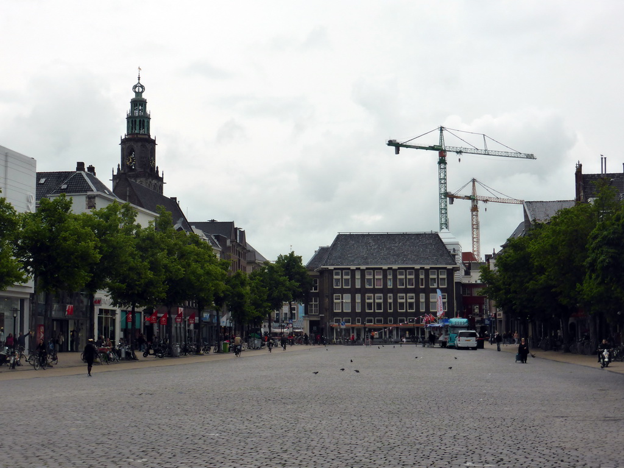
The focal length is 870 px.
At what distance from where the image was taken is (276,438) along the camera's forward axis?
1413cm

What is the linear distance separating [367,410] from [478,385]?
990 centimetres

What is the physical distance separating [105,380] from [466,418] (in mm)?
18790

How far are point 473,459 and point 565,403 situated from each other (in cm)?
998

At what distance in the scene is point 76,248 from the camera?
44.2 m

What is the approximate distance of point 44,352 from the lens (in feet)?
140

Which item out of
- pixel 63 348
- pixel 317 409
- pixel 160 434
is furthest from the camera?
pixel 63 348

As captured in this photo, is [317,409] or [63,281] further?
[63,281]

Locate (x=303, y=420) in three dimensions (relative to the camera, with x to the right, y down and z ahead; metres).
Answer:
(-0.16, 3.64, 16.98)

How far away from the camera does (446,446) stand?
42.8ft

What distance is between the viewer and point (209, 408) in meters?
19.6

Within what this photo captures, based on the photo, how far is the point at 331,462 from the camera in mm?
11492

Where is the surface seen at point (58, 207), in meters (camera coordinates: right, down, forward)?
(-13.18, -1.38, 45.31)

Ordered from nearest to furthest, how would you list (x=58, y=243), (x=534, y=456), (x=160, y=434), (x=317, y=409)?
(x=534, y=456)
(x=160, y=434)
(x=317, y=409)
(x=58, y=243)

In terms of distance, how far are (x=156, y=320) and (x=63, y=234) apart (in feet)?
106

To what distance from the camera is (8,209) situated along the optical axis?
134 ft

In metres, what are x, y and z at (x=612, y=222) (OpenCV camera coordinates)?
(12.95, -0.49, 37.56)

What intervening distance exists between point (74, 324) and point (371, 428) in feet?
197

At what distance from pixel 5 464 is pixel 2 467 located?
258 millimetres

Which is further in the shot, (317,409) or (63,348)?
(63,348)

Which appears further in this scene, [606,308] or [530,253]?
[530,253]

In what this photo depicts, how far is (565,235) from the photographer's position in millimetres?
58031

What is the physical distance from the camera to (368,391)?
82.8ft
